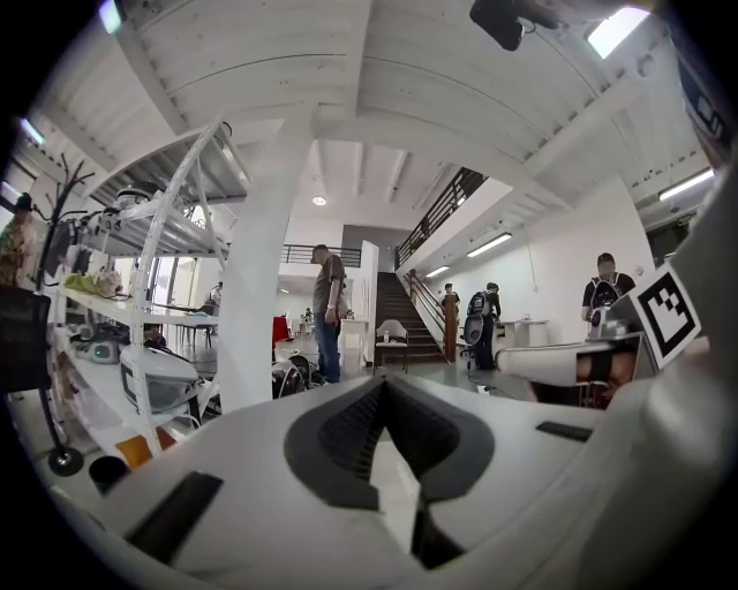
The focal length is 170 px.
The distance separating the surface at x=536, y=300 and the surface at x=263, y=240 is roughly 3.48 meters.
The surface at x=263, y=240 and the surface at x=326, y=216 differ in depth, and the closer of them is the surface at x=263, y=240.
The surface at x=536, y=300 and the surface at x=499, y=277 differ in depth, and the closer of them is the surface at x=536, y=300.
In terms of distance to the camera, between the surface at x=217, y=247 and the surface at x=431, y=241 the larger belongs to the surface at x=431, y=241.
